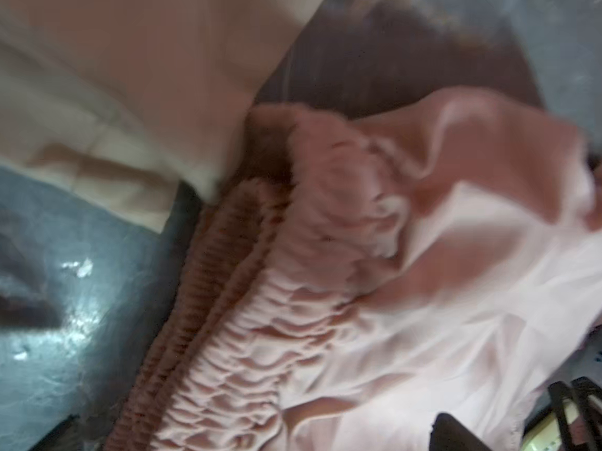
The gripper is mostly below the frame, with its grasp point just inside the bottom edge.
Please tell me the depth of the cloth located at (418, 249) as seen from the camera. (in meters) A rough figure will do.
0.10 metres.
Are the gripper and the cloth located at (418, 249) aligned to within 0.029 metres? Return a boolean.
False
